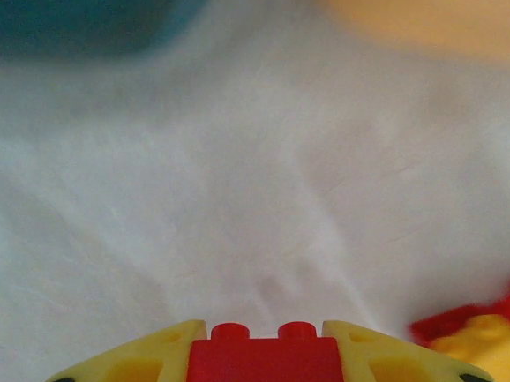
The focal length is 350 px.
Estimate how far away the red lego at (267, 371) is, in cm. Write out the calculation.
Physical size ≈ 3.1 cm
Opposite edges: (188, 371), (341, 371)
Size in pixels = 341 − 188 = 153 px
Depth = focal length × physical size / size in pixels = 350 × 3.1 / 153 = 7.1 cm
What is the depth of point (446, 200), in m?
0.142
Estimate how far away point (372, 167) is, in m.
0.137
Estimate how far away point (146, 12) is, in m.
0.122
